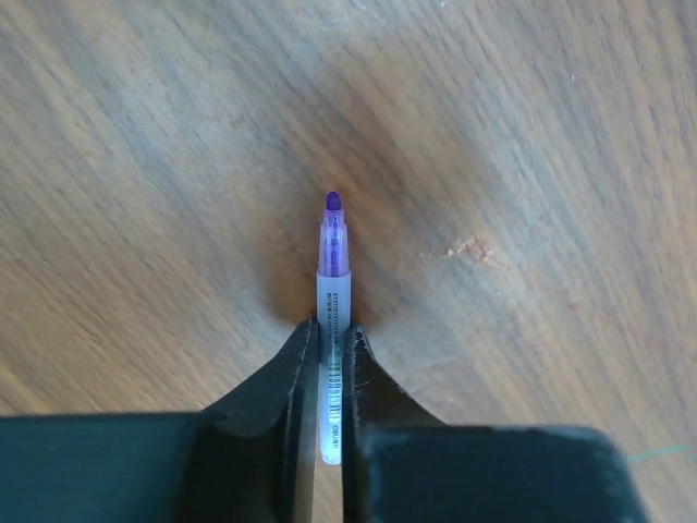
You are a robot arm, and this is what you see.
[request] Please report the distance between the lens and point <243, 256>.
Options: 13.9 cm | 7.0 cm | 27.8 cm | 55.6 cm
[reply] 13.9 cm
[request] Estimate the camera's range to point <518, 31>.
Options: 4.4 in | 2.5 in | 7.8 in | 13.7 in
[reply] 4.4 in
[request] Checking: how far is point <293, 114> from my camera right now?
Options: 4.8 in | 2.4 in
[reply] 4.8 in
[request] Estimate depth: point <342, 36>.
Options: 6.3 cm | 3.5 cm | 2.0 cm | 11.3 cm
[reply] 11.3 cm
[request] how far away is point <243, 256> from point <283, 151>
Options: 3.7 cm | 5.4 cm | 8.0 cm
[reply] 3.7 cm
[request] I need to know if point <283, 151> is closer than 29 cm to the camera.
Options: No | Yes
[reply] Yes
